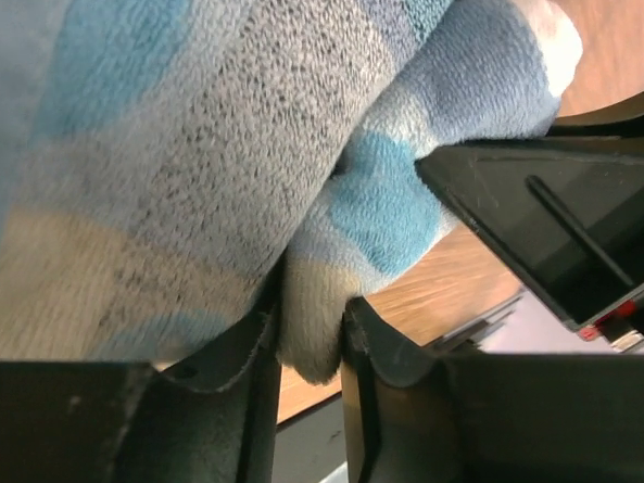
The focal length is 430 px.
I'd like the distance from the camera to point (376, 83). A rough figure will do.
12 centimetres
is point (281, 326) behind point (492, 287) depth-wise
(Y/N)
N
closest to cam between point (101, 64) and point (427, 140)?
Point (101, 64)
